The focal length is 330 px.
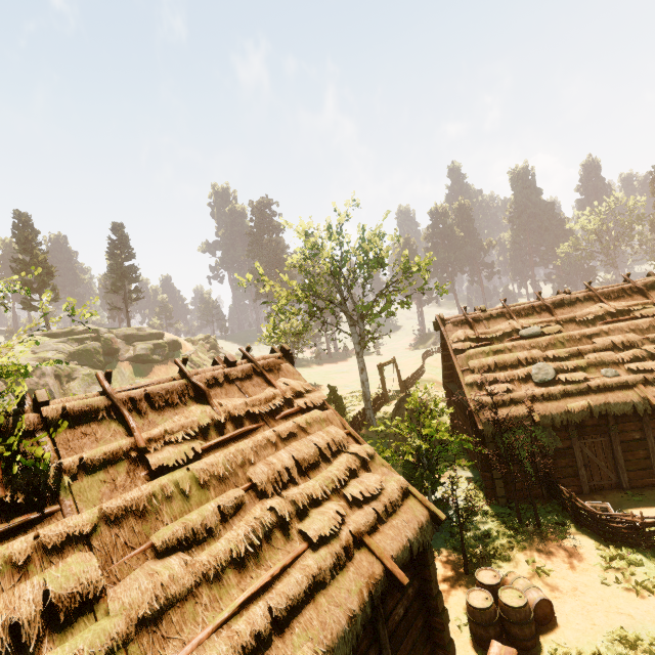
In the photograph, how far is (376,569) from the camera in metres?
6.18

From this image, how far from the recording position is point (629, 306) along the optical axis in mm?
15023

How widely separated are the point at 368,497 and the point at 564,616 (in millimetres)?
6135

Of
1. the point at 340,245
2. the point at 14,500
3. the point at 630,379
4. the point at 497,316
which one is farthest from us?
the point at 340,245

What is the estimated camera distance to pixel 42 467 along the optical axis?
5.07m

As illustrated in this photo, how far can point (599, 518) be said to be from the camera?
10.2 m

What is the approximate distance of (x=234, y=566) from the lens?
5367mm

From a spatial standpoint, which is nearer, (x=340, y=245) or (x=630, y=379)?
(x=630, y=379)

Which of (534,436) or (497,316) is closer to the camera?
(534,436)

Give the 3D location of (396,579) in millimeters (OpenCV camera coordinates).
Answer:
(1289, 4706, 6109)

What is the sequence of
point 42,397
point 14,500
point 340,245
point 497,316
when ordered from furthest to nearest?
point 340,245 > point 497,316 > point 42,397 > point 14,500

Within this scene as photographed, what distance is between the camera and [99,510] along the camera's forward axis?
5.20m

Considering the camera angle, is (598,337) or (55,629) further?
(598,337)

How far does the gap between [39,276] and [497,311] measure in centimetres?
5339

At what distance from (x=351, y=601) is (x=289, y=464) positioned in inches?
104

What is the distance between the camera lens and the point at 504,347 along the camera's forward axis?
15.3 meters

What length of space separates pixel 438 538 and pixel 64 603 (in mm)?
11954

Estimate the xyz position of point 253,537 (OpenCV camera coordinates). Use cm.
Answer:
(-129, 365, 569)

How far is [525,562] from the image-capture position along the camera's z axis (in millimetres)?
10211

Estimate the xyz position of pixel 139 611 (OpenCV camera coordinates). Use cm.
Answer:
(-253, 382, 441)

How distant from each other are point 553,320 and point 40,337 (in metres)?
50.1

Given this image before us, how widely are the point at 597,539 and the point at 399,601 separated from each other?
25.5 ft

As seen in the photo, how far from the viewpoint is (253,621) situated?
474 cm
